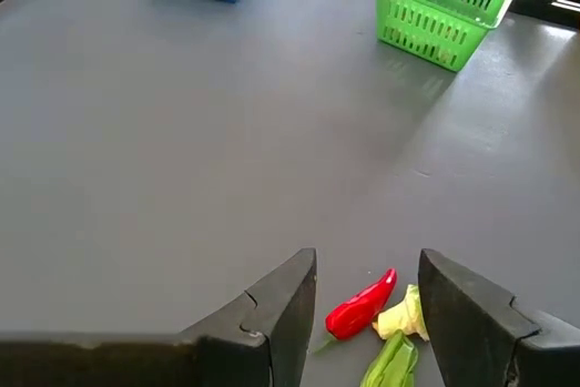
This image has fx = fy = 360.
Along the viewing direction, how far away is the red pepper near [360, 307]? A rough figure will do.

19 centimetres

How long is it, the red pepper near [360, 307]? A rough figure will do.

4 centimetres

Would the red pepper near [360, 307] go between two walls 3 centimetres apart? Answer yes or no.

yes

